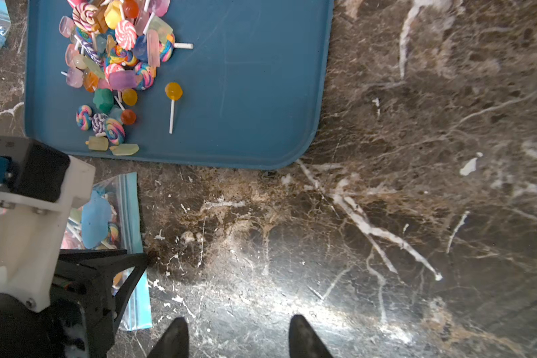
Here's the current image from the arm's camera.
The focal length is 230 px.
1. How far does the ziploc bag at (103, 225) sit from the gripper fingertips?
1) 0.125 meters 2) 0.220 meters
2
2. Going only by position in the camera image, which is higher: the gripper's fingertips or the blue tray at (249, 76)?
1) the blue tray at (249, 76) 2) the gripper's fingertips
1
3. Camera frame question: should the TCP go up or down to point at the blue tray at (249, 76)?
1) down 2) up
2
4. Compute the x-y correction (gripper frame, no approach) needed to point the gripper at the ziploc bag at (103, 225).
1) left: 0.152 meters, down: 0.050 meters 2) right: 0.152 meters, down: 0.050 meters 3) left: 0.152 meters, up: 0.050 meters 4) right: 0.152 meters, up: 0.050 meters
1
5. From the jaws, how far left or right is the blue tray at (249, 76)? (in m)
right: 0.008 meters
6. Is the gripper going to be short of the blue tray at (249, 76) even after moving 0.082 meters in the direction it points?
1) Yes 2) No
1
